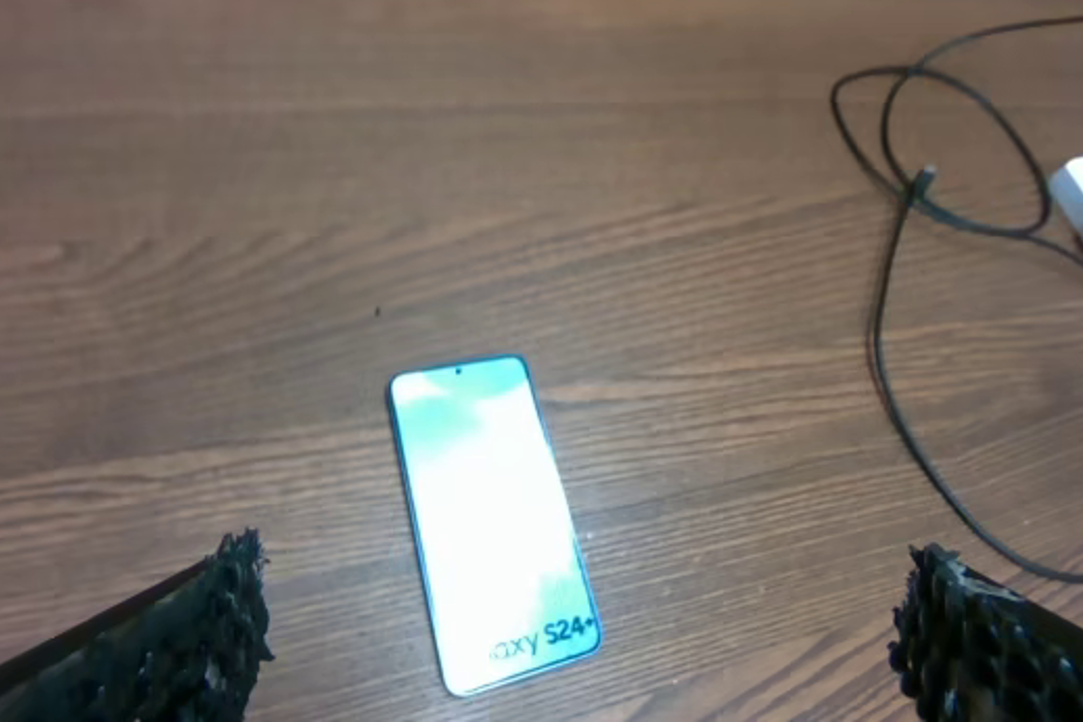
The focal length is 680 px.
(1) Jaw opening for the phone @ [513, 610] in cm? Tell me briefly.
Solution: Side to side, the width of the phone @ [513, 610] is about 7.6 cm.
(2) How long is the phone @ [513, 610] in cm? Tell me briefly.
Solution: Based on the photo, the length of the phone @ [513, 610] is estimated at 15.7 cm.
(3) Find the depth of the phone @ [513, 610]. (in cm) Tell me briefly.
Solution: From where the picture was taken, the phone @ [513, 610] is about 32.0 cm away.
